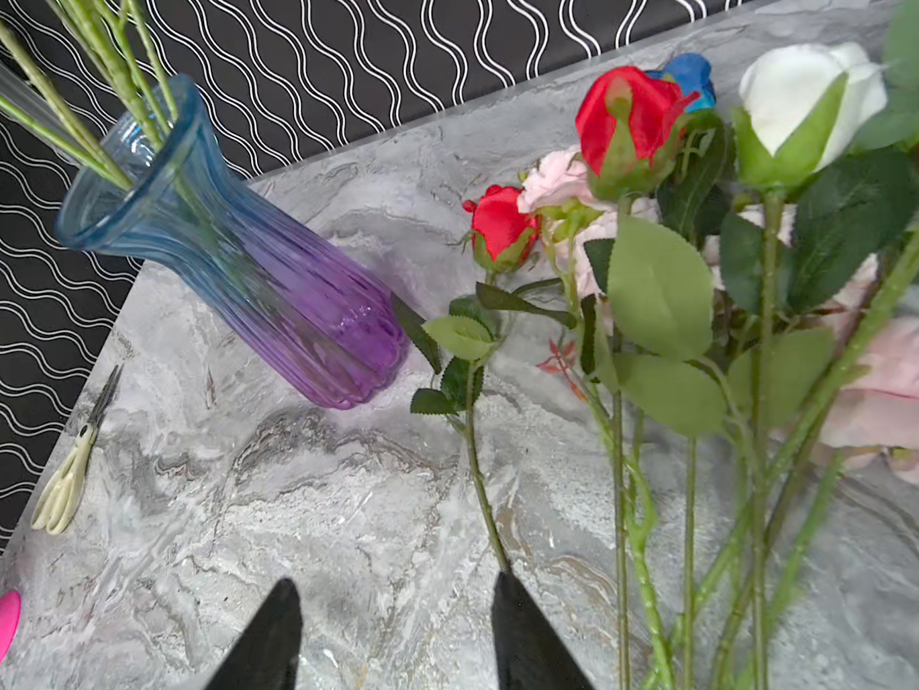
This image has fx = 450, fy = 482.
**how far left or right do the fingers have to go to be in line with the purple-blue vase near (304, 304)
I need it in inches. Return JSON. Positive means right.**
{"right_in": -2.2}

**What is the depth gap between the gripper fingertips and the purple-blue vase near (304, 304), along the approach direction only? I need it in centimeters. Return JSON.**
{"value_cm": 21.0}

